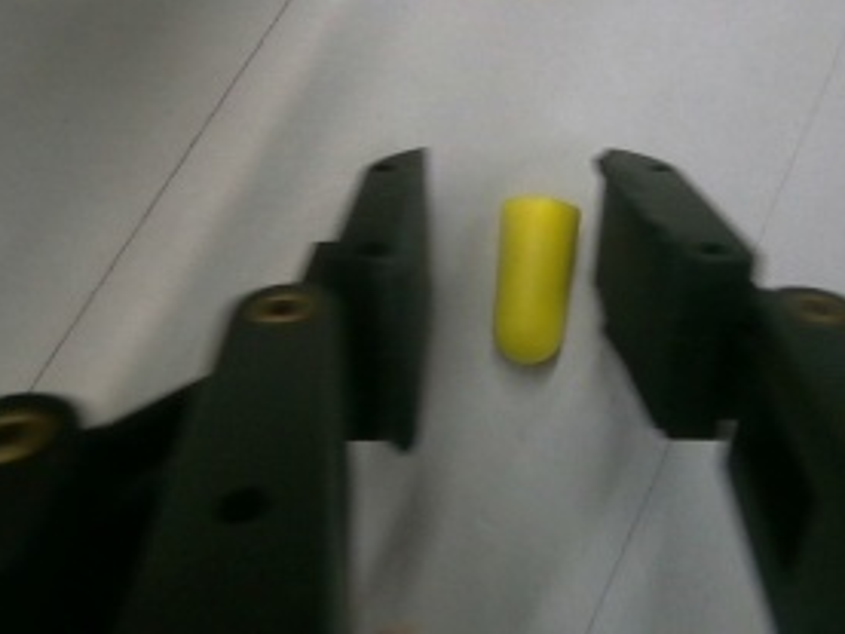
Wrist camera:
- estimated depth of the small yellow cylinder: 0.096 m
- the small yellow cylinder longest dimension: 0.025 m
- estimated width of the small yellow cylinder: 0.011 m
